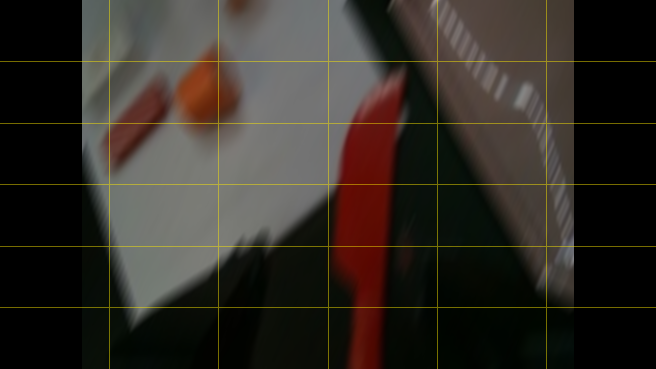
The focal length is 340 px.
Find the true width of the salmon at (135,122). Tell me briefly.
0.029 m, roughly.
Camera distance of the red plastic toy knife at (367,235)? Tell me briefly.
That's 0.247 m.
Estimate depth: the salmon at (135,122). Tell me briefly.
The camera is 0.320 m from the salmon at (135,122).
